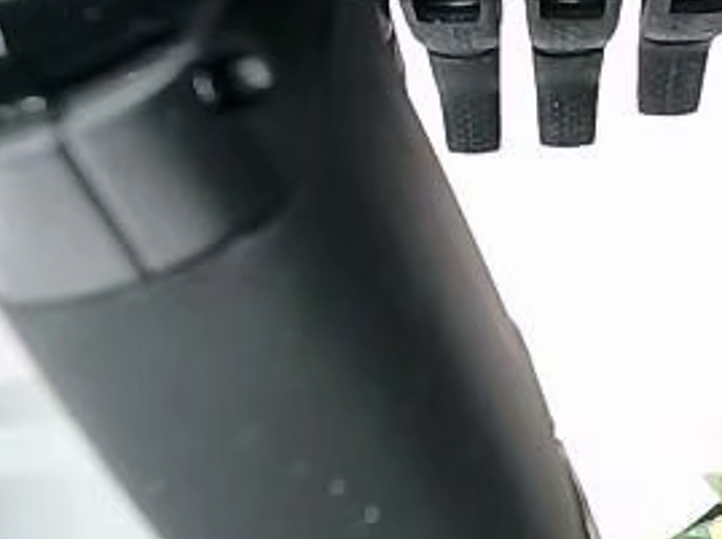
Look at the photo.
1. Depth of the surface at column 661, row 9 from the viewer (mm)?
That's 144 millimetres.
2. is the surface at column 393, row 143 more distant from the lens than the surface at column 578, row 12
Nope.
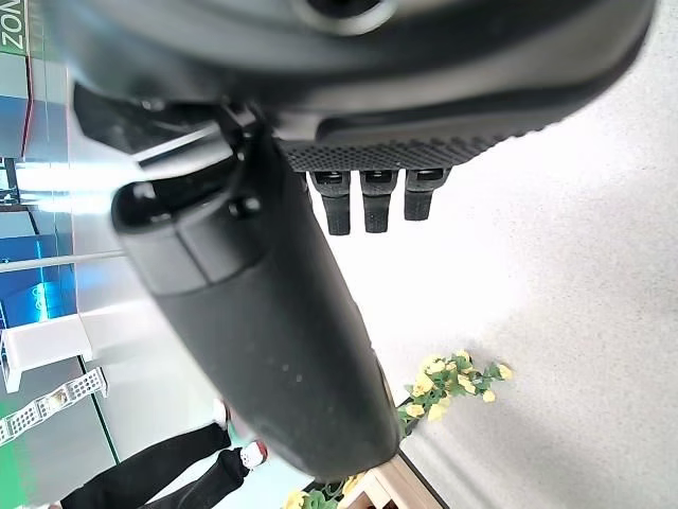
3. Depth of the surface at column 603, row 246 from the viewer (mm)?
That's 542 millimetres.
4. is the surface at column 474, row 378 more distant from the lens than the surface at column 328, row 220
Yep.
